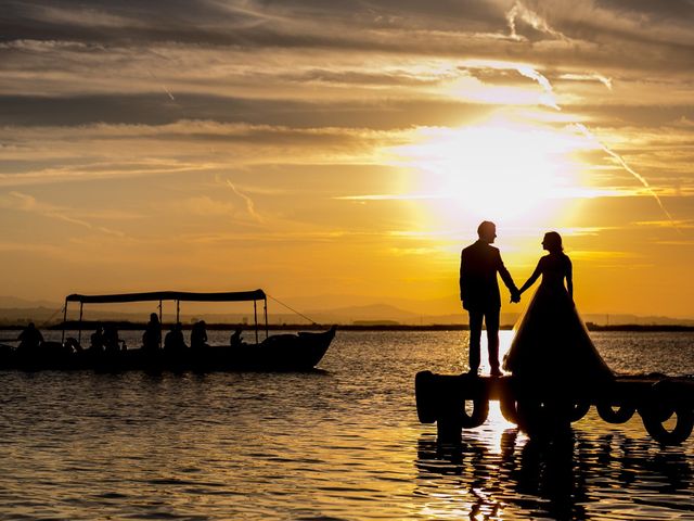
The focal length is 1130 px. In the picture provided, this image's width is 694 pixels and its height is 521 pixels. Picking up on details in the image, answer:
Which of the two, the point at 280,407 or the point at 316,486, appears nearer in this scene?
the point at 316,486

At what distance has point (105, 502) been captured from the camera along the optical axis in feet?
58.3

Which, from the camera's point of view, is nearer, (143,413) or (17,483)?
(17,483)

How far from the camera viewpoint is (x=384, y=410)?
1485 inches

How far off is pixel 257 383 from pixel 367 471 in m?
33.8

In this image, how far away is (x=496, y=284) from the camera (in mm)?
21922

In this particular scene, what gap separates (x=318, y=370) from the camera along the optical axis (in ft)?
240

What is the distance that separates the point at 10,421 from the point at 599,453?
1724 centimetres

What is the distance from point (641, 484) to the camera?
1973 cm

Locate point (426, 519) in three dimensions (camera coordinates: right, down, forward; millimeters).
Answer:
(1135, 3682, 16141)

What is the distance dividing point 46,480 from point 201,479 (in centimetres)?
272

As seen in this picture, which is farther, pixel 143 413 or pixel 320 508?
pixel 143 413

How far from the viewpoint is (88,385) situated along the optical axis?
5197 cm

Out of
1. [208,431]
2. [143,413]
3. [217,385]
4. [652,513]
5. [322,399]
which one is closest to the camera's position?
[652,513]

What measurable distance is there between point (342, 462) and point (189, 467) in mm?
3018

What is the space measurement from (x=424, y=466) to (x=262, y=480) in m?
3.44

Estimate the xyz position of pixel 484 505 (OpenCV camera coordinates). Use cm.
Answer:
(210, 374, 1734)

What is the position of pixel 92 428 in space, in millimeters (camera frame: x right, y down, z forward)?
(-6900, 4546, 30766)

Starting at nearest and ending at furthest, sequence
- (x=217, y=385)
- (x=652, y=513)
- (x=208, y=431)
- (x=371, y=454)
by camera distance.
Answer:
(x=652, y=513) → (x=371, y=454) → (x=208, y=431) → (x=217, y=385)

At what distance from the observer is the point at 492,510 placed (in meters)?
16.8

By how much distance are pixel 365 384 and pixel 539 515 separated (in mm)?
40747

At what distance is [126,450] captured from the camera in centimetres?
2500

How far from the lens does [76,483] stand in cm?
1972
